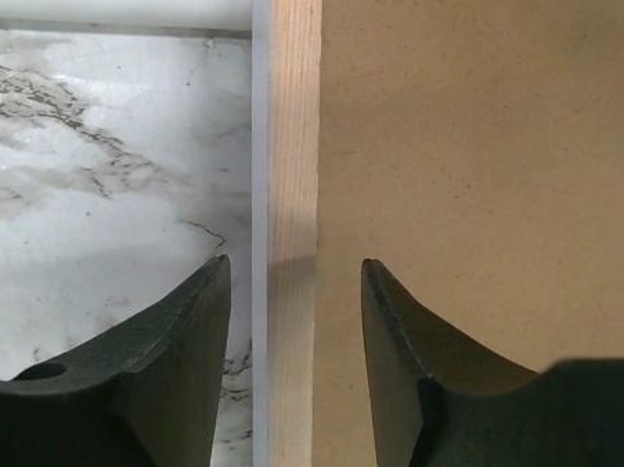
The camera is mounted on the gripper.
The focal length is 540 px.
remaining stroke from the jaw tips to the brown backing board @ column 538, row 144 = 58 millimeters.
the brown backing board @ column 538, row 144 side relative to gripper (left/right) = Right.
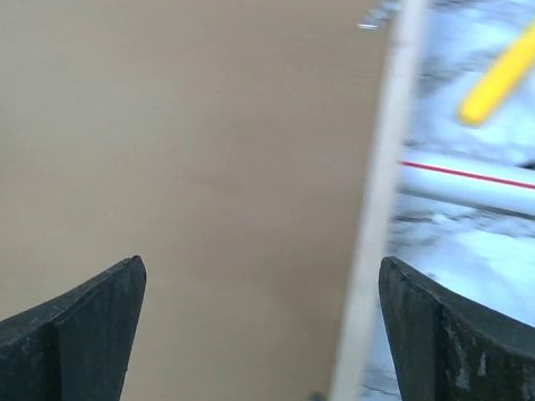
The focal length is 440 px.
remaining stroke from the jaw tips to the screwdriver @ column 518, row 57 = 160 millimeters.
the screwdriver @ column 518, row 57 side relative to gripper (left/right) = Right.
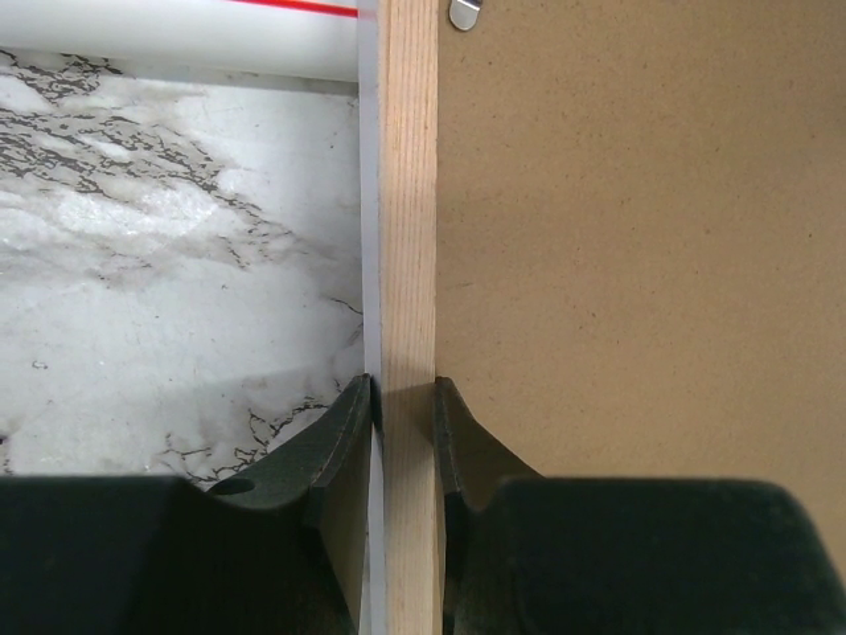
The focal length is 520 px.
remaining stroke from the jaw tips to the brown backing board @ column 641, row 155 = 60 millimeters.
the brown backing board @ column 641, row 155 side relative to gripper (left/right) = Right.
